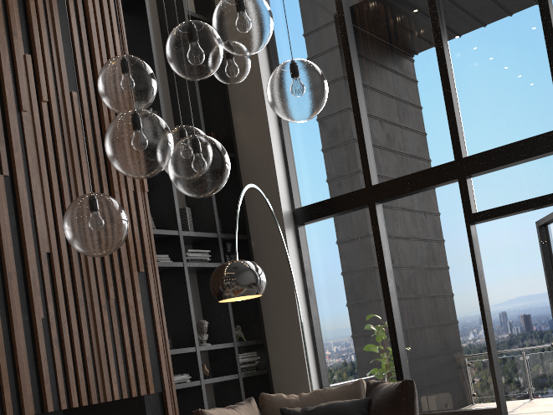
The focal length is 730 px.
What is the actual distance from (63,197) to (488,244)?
800 inches

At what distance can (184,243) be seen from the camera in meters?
6.81

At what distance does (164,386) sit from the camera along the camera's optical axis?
5.59 m

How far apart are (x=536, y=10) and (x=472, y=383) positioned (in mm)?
2997

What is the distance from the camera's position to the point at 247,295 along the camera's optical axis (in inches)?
157

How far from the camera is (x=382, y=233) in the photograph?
657 cm

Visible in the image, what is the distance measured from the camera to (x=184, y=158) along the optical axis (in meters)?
2.74

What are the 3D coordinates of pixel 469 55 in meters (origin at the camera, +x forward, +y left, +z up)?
(6.29, -1.59, 1.23)

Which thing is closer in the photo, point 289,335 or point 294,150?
point 289,335

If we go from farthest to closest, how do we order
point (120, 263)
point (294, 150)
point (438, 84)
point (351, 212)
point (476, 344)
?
point (294, 150) → point (351, 212) → point (438, 84) → point (476, 344) → point (120, 263)

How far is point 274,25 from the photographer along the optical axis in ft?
24.8

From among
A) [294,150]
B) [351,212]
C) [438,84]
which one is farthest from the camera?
[294,150]

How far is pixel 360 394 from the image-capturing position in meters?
4.98

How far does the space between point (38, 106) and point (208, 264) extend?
2060 mm

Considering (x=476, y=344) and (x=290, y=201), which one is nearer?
(x=476, y=344)

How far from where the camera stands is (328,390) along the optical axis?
5083 mm

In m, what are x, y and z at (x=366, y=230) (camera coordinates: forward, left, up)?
(6.74, -0.82, -0.22)

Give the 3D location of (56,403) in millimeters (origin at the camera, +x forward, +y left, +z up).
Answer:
(4799, 1489, -1318)

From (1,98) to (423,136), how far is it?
3.42 m

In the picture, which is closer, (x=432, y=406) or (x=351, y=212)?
(x=432, y=406)

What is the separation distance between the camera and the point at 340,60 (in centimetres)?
705

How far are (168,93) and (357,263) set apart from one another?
2.46m

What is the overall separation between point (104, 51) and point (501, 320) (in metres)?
19.9
